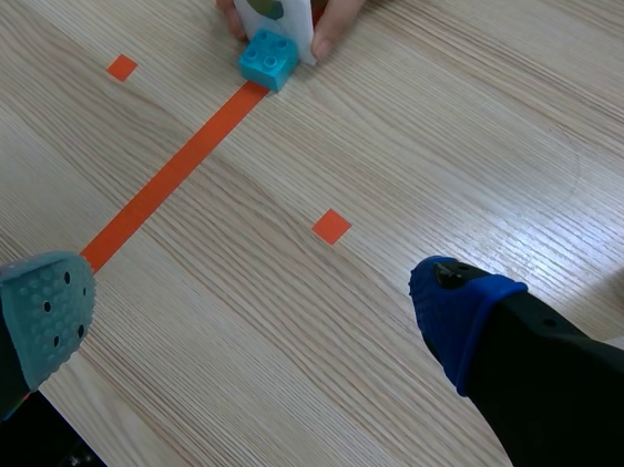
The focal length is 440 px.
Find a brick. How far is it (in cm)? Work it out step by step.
Pixel: (266, 58)
Opposite edges: (255, 82), (282, 35)
Apparent size = √((282 - 255)² + (82 - 35)²) = 54 px
Real size ≈ 3.9 cm
Depth = focal length × real size / apparent size = 440 × 3.9 / 54 = 31.8 cm
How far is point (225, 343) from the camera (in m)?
0.285
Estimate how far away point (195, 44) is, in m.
0.351
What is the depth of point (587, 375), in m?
0.066
